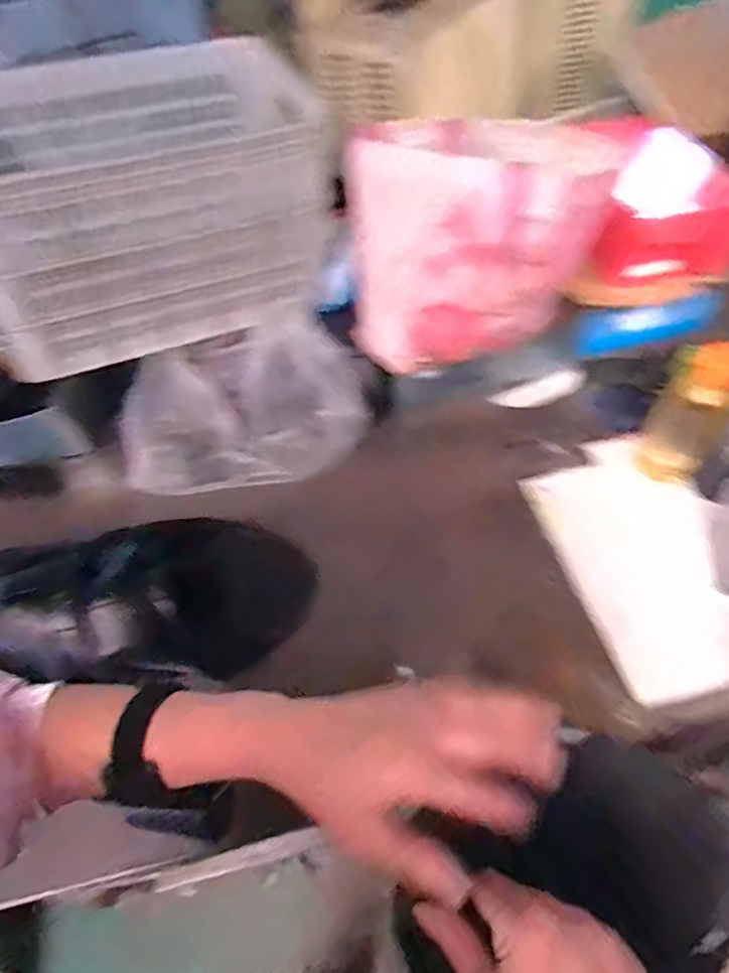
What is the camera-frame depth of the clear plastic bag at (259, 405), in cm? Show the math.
Opposite edges: (121, 453), (361, 380)
True size across the view ≈ 40.1 cm
Size in the image = sqrt((361 - 121)^2 + (453 - 380)^2) = 251 px
Focal length ≈ 580 px
Distance = focal length * true size / size in the image = 580 * 40.1 / 251 = 92.7 cm
